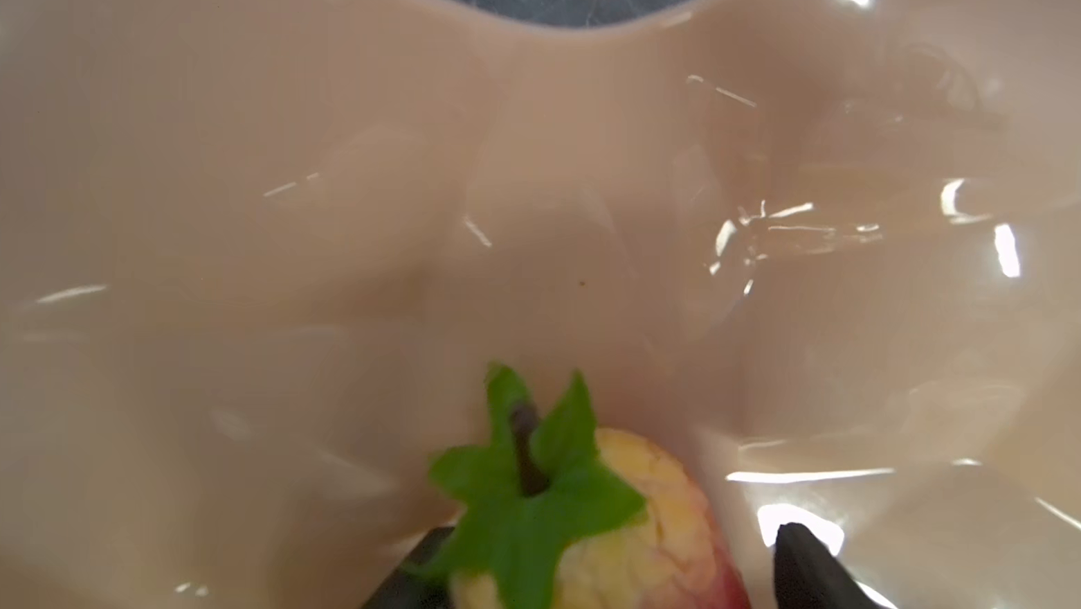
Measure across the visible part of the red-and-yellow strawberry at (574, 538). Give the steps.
Physical size ≈ 4.4 cm
Endpoints: (448, 538), (722, 538)
Size in pixels = 722 - 448 = 274 px
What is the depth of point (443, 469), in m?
0.08
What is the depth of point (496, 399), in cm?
8.3
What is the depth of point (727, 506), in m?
0.11
